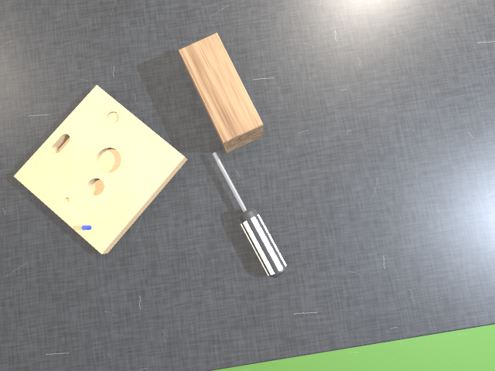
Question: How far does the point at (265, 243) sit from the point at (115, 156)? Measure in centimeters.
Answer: 20.4 centimetres

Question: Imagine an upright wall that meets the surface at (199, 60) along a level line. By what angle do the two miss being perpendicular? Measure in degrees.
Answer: 0°

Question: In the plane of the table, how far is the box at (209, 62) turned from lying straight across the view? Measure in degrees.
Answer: 64°

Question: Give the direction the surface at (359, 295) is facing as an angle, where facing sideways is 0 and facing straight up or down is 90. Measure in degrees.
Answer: 90°

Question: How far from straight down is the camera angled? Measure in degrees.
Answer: 7°

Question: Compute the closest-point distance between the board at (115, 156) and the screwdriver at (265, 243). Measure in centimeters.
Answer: 3.1 centimetres

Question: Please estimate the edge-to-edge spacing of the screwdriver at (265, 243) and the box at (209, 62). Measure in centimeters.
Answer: 1.0 centimetres

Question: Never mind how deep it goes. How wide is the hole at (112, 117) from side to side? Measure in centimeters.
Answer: 1.5 centimetres

